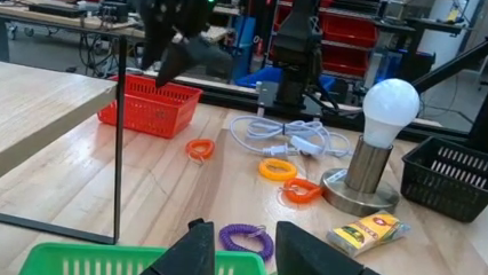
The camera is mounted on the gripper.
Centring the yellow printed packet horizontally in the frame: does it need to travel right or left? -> left
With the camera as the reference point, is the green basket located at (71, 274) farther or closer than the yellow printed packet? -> closer
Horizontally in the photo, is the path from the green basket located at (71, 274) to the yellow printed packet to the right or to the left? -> right
